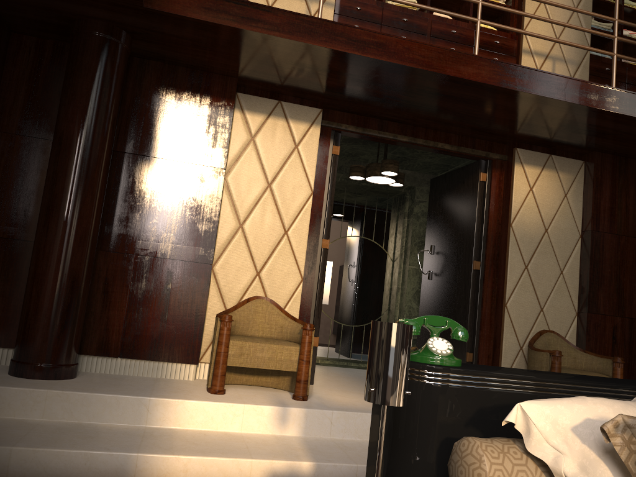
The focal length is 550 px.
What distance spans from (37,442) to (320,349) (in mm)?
3579

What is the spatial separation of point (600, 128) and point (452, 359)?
2.94 meters

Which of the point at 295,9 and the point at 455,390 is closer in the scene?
the point at 455,390

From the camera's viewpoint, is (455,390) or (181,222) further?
(181,222)

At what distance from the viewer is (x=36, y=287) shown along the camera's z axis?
2822 millimetres

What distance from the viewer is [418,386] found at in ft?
4.65

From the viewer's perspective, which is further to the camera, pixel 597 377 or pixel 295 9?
pixel 295 9

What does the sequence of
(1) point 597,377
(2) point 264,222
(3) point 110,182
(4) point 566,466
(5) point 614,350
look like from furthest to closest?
(5) point 614,350, (2) point 264,222, (3) point 110,182, (1) point 597,377, (4) point 566,466

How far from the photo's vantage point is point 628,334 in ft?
13.3

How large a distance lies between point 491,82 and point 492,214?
47.1 inches

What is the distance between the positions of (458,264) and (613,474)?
127 inches

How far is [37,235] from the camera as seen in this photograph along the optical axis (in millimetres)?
2891

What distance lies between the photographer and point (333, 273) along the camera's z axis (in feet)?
18.6

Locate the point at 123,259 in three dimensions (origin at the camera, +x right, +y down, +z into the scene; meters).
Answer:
(-1.15, 0.13, 3.28)

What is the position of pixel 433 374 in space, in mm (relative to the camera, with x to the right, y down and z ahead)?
(297, 347, 1410)

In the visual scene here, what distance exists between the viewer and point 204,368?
3.43 metres

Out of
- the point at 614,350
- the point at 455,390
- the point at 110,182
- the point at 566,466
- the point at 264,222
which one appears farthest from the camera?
the point at 614,350

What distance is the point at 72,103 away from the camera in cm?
295

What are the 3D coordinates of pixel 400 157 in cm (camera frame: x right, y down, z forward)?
(78, -77, 521)

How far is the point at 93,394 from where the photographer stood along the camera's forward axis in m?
2.57

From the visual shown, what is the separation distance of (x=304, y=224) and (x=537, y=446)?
2.58 m

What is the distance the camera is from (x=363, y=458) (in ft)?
8.13

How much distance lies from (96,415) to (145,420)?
22 cm
